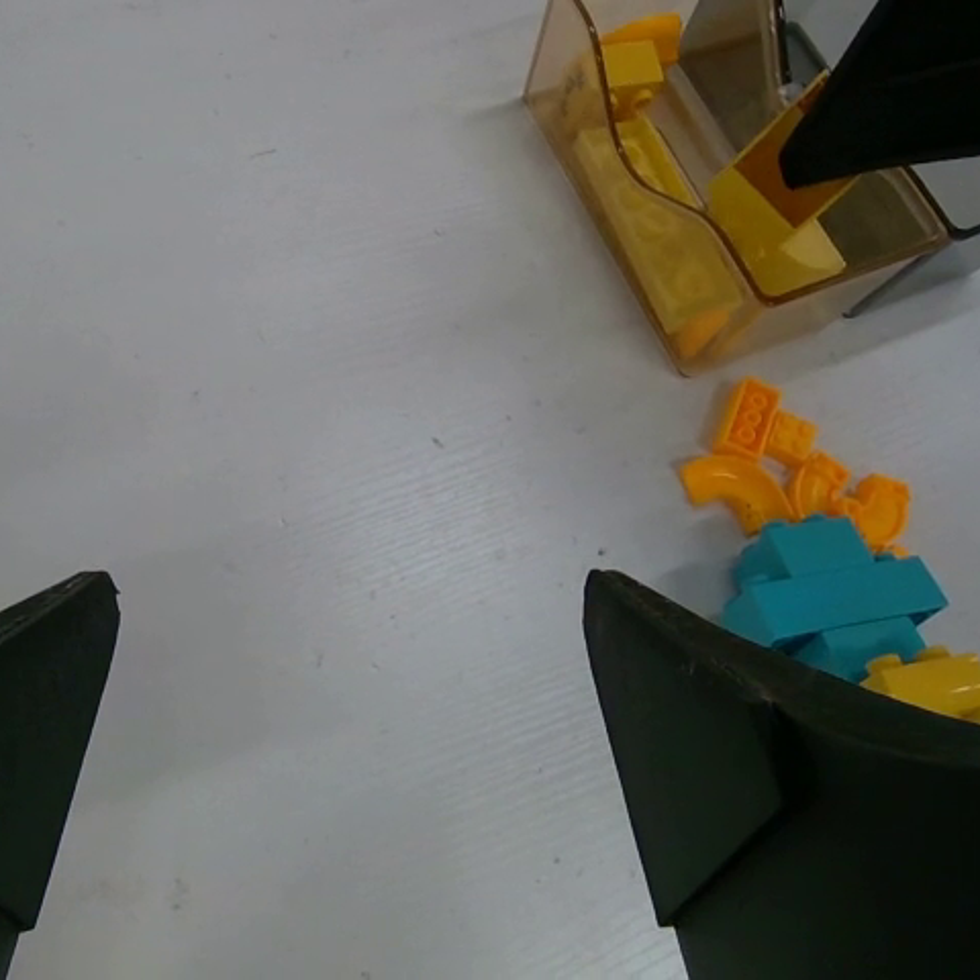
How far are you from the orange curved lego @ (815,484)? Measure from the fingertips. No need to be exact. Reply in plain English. The orange curved lego @ (815,484) sits 0.23 metres from the gripper's fingertips.
